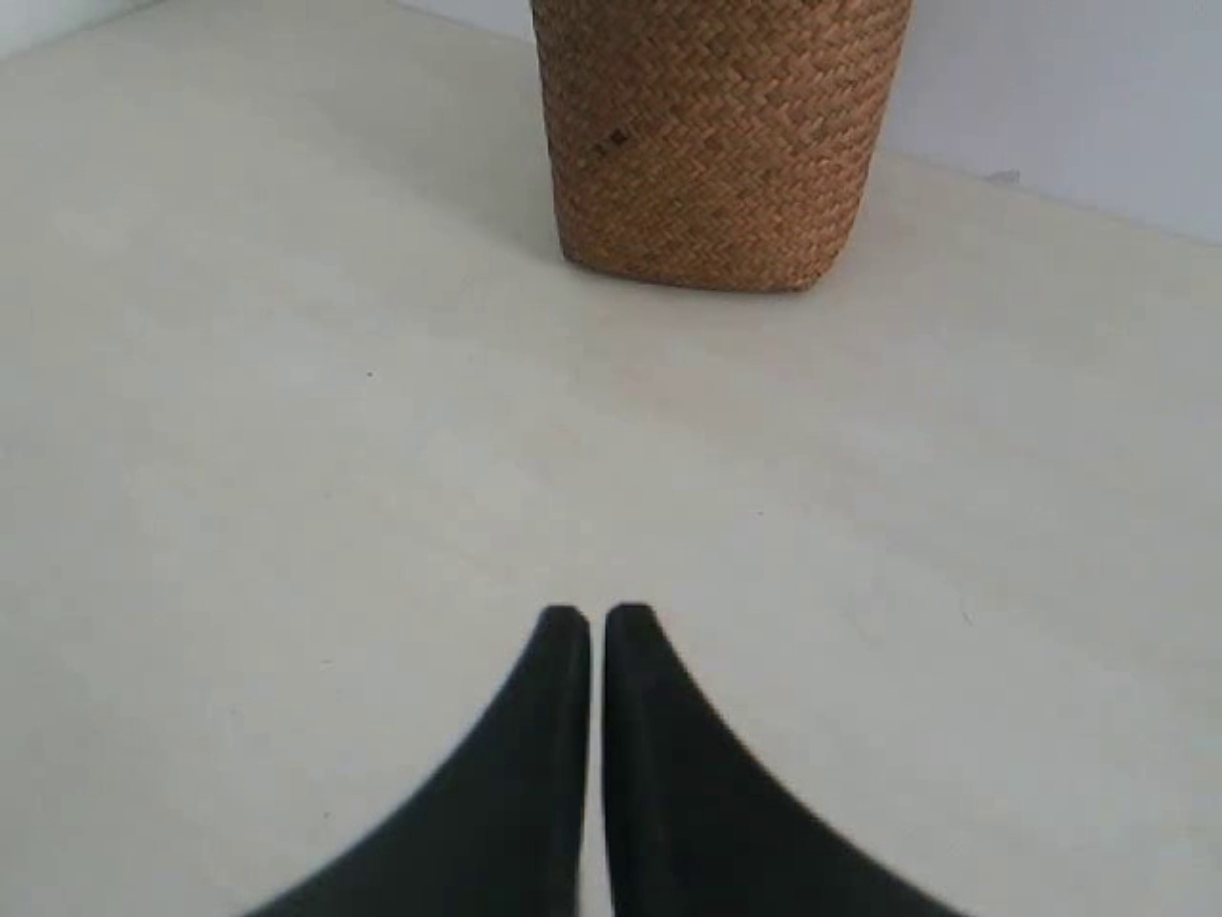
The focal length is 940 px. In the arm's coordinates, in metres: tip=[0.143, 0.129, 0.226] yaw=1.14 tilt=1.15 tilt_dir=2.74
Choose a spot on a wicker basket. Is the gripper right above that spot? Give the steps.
Wicker basket: pixel (715, 123)
Going straight down, the gripper lands: below the image
Gap right in the image ≈ 0.053 m
Gap up in the image ≈ 0.394 m
Image right, in the arm's axes = (cos(yaw), sin(yaw)) = (cos(1.14), sin(1.14)) = (0.418, 0.909)
Image up, in the arm's axes = (-sin(yaw), cos(yaw)) = (-0.909, 0.418)
Move = gap right × image right + gap up × image up = 0.053 × (0.418, 0.909) + 0.394 × (-0.909, 0.418) = (-0.336, 0.213) m
Goal = tip + move = (0.143, 0.129) + (-0.336, 0.213) = (-0.193, 0.342) m
Distance to move = √((-0.336)² + 0.213²) = 0.398 m
Lined up (within 0.02 m)? 0.398 ≥ 0.02, so no
